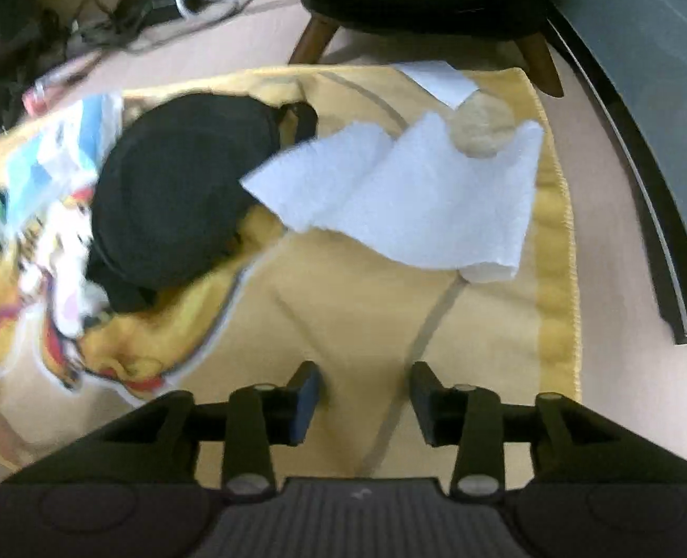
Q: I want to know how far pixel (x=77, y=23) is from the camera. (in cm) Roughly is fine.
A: approx. 37 centimeters
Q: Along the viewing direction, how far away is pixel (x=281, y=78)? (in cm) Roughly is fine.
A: approx. 27 centimeters
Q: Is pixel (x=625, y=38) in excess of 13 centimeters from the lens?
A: yes
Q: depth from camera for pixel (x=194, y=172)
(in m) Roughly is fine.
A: approx. 0.20 meters
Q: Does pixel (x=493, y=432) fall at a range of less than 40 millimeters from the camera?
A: no
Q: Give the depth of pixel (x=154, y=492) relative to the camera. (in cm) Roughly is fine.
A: approx. 5 centimeters
